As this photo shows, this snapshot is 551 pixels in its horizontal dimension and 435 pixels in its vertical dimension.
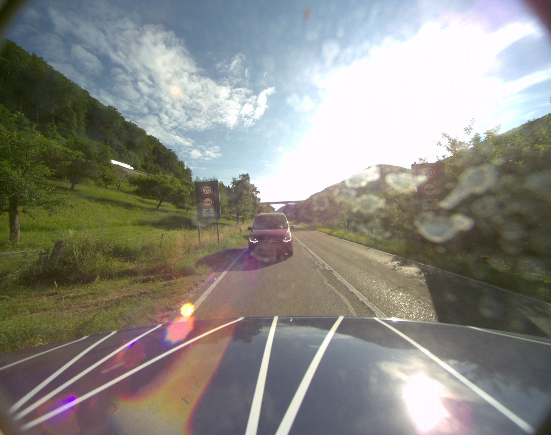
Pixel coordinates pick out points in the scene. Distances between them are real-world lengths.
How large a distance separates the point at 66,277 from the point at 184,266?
9.76 ft

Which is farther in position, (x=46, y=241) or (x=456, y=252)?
(x=46, y=241)

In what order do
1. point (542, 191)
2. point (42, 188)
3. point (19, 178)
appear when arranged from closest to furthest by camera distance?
point (542, 191) < point (19, 178) < point (42, 188)

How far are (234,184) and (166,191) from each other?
34.0 ft

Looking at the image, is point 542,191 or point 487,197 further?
point 487,197

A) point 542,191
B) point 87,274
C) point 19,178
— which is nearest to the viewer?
point 542,191

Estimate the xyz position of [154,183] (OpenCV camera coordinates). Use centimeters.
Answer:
(-1859, -555, 2948)

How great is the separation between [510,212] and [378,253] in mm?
4033

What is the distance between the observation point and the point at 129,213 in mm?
23610

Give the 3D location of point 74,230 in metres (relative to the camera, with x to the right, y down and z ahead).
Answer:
(-13.95, 0.74, 13.34)

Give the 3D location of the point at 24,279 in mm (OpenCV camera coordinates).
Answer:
(-6327, 1507, 4853)

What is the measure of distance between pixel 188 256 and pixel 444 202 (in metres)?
11.6

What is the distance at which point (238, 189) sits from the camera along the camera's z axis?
31.2 meters

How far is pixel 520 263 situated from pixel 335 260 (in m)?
6.02

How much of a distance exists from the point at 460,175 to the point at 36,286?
48.4 feet

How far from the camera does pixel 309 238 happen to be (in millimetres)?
14632

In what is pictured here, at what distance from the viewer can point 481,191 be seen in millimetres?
8449

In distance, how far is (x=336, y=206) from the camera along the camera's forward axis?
29.4 m

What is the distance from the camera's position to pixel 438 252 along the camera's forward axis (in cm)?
772

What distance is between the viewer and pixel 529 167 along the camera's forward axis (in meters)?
4.14

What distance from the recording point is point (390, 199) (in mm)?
14745

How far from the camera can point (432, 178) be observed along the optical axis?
7.19 m

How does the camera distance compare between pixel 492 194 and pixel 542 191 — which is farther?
pixel 492 194
